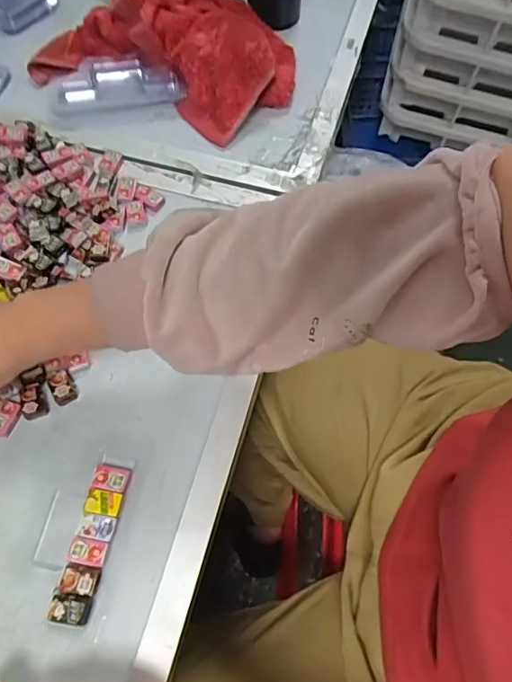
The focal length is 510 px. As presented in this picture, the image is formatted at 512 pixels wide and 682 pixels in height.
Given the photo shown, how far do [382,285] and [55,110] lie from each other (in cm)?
43.9

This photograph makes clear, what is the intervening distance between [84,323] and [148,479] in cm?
13.3

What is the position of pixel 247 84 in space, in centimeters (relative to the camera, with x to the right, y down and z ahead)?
(-0.8, -25.4, 50.9)

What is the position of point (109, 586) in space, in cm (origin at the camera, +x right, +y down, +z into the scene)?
(-10.2, 17.1, 35.5)

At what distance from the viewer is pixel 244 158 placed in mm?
515

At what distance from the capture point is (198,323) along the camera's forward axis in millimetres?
298

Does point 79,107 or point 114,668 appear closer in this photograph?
point 114,668

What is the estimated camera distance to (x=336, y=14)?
0.833 m

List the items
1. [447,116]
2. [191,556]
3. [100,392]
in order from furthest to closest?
1. [447,116]
2. [100,392]
3. [191,556]

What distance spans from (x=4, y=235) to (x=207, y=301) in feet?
0.844

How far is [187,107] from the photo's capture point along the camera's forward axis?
0.536m

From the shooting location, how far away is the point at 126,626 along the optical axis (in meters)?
0.344

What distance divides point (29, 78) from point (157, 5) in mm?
155

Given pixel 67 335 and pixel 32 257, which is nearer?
pixel 67 335

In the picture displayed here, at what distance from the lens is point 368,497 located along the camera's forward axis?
0.439 meters

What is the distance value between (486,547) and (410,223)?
0.538 ft

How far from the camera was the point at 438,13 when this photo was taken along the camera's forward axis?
63.0cm

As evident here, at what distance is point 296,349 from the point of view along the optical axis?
12.04 inches

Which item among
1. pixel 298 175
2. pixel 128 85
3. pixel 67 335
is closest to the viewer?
pixel 67 335

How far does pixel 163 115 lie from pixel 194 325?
0.341m

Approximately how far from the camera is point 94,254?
458 mm

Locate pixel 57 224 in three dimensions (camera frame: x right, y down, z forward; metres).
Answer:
(-0.179, -0.105, 0.468)
